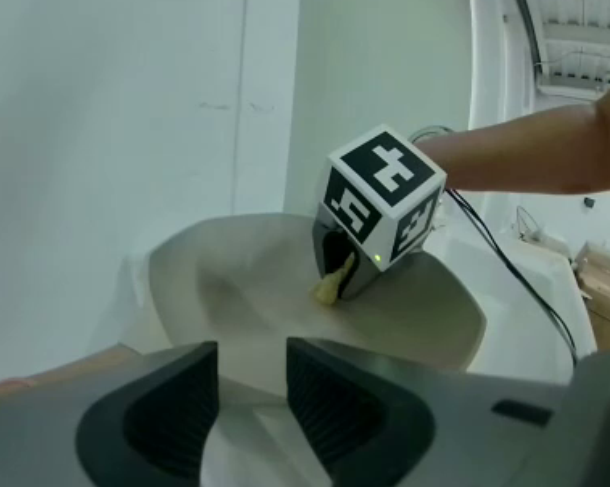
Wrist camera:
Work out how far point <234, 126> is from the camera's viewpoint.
11.9 in.
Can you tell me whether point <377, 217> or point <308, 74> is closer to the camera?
Point <377, 217>.
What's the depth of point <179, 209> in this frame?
11.7 in.
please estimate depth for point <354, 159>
6.7 in.
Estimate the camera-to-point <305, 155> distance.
22.8 in.
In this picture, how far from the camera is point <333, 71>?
21.3 in.
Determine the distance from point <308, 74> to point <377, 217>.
19.9 in.
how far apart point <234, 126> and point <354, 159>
8.4 in.
